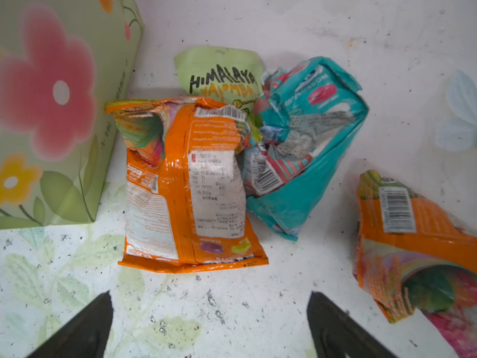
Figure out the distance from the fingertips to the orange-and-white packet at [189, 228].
2.3 inches.

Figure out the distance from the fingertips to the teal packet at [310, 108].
5.6 inches.

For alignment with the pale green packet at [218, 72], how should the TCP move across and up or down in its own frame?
Right by 0.4 inches / up by 3.7 inches.

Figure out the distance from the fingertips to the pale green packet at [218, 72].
7.0 inches.

